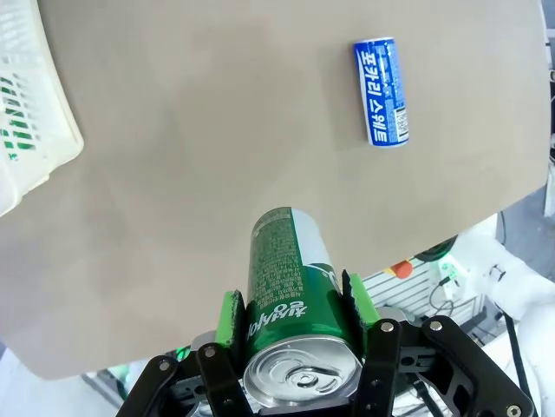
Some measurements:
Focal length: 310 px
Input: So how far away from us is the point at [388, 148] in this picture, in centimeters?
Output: 40.6 cm
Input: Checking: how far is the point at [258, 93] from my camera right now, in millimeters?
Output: 344 mm
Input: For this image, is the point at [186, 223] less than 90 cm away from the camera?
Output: Yes
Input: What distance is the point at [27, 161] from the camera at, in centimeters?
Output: 20.1 cm
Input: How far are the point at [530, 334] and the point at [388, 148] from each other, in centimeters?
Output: 43.3 cm
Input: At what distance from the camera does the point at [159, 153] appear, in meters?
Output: 0.347 m
